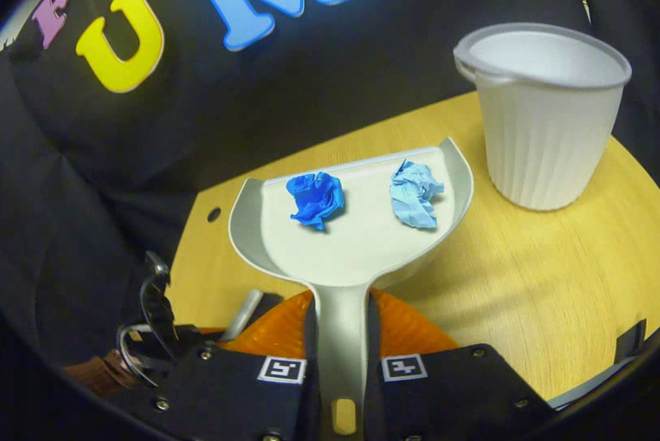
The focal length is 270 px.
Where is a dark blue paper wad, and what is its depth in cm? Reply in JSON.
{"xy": [314, 197], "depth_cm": 20.4}
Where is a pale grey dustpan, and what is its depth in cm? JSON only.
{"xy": [355, 245], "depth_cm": 18.7}
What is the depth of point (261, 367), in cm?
6.5
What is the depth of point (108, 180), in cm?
60.8
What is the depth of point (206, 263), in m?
0.52
